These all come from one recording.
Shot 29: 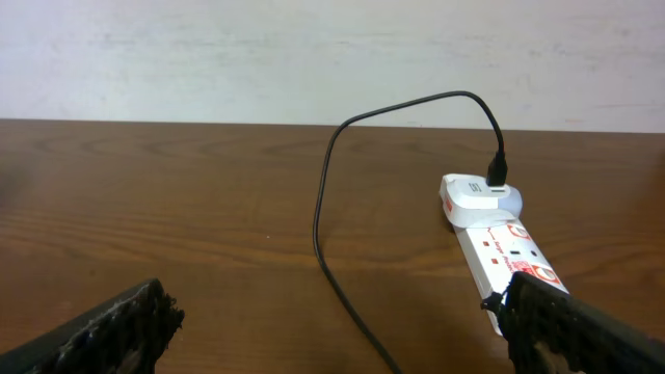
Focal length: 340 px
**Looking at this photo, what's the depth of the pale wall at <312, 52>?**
Around 0.550 metres

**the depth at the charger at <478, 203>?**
Around 0.317 metres

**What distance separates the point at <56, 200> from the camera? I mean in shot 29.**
Around 0.422 metres

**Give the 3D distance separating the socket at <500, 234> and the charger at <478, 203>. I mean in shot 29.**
Around 0.036 metres

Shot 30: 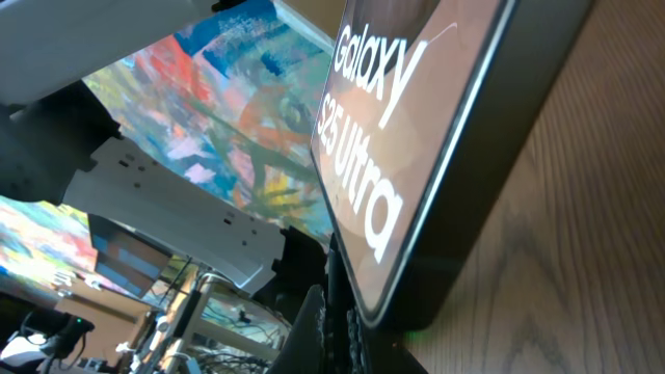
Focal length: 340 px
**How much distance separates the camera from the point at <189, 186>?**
Around 0.318 metres

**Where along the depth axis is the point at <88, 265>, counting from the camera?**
Around 2.647 metres

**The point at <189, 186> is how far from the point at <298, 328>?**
Around 0.281 metres

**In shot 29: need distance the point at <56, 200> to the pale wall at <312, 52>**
Around 0.415 metres

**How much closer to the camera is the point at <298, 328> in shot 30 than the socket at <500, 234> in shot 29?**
0.248 metres

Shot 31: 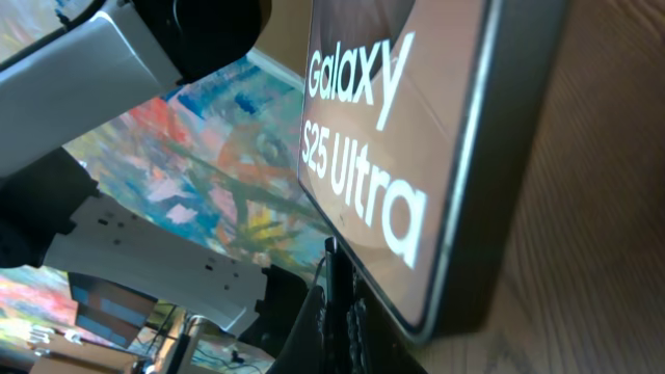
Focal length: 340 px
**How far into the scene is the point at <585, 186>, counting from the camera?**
Around 0.291 metres

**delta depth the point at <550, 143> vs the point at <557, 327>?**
Around 0.083 metres

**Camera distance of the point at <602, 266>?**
Around 0.252 metres

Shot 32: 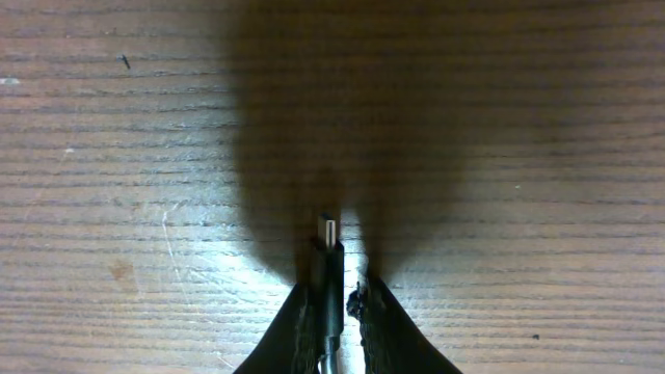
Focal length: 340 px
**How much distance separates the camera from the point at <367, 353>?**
Around 0.097 metres

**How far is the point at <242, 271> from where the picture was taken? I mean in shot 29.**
Around 0.317 metres

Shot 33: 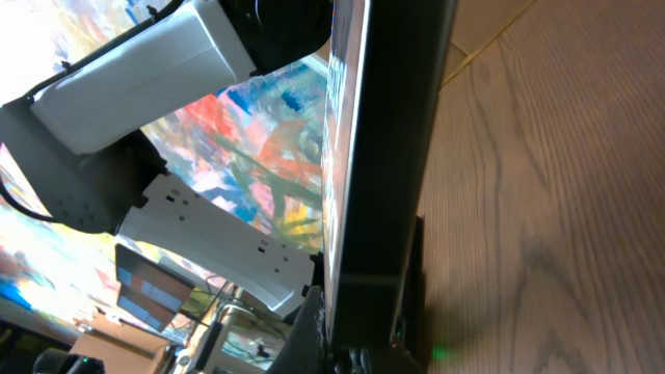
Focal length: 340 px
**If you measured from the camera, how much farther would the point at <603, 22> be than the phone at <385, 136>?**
Around 0.392 metres

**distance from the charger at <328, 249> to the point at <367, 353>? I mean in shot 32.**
Around 0.036 metres

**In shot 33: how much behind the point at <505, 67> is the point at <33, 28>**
Around 0.352 metres

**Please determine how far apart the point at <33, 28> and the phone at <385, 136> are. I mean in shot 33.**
Around 1.302 metres

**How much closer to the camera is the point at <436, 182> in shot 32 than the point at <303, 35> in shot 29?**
0.455 metres

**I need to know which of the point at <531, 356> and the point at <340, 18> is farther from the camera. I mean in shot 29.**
The point at <340, 18>

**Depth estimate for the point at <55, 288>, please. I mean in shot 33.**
Around 2.781 metres

